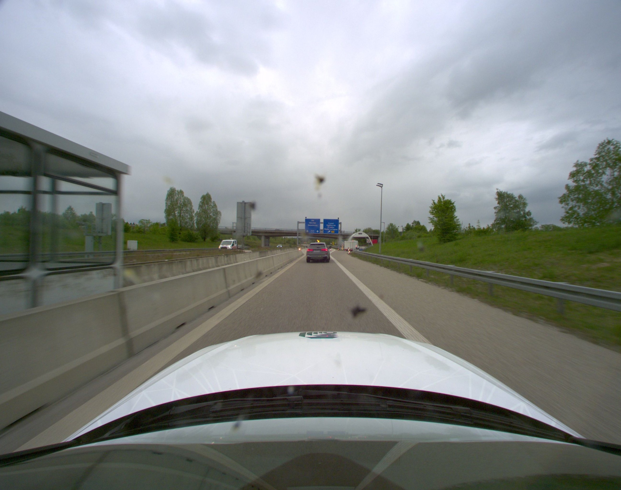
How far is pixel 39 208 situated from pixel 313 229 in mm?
77159

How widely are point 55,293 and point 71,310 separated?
1.86 ft

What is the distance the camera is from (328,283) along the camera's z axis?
359 inches

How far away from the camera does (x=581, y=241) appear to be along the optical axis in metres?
11.3

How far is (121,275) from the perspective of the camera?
148 inches

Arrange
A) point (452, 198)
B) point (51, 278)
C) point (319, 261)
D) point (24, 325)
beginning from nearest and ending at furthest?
1. point (24, 325)
2. point (51, 278)
3. point (319, 261)
4. point (452, 198)

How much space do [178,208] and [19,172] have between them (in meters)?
64.9

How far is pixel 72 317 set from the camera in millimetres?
2567

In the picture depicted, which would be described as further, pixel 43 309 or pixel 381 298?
pixel 381 298

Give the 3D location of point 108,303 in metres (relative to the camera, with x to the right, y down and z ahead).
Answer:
(-2.67, 0.76, 3.00)

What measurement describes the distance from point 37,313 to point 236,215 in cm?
2161

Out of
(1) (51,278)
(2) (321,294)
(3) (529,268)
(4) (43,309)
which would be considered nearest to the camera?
(4) (43,309)

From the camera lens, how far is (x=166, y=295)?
13.6 feet

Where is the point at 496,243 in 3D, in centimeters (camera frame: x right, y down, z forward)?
(1341, 0, 1720)

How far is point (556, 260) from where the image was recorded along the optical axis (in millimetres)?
10122

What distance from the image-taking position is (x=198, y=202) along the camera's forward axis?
67455 mm

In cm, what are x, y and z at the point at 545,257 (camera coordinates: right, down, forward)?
(1085, 65, 1094)

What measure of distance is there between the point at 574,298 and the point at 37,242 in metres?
8.13

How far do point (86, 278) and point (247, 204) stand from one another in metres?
20.4

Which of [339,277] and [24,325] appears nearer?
[24,325]

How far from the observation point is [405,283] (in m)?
8.86

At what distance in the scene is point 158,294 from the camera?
393 centimetres
